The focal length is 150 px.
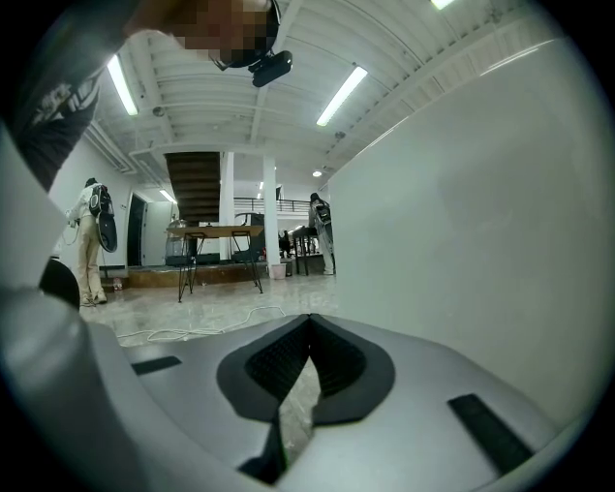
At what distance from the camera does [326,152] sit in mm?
3403

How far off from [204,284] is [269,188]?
2.171m

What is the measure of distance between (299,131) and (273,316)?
3353 mm

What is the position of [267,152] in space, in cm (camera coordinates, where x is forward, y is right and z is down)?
(283.2, -87.4, -205.7)

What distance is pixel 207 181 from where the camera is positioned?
10.574 ft

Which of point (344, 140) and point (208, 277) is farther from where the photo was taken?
point (344, 140)

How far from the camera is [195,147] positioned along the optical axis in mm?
2242

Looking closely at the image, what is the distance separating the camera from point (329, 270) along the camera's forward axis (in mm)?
2502

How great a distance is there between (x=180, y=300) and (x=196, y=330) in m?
0.898

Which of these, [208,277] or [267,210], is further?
[267,210]

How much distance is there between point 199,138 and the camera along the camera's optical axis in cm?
215.9

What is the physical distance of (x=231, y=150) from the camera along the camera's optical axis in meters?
2.616

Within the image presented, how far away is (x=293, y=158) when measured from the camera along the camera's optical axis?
10.228 ft

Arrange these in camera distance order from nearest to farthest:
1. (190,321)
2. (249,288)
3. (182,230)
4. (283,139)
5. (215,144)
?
(190,321) < (182,230) < (249,288) < (215,144) < (283,139)

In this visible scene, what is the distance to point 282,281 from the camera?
2.287 metres

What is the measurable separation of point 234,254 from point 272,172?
1.875 metres

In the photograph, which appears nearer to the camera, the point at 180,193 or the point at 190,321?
the point at 190,321

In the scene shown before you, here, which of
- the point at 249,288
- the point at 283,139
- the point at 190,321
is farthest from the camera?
the point at 283,139

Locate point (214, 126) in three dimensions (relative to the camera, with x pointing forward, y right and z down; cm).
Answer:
(207.0, -181.1, -232.6)

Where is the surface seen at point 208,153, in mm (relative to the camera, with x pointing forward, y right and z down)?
(2648, -2278, -2129)

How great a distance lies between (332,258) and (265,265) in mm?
1233

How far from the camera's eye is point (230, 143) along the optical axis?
2423 mm

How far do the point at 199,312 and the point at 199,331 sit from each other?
39.9 cm
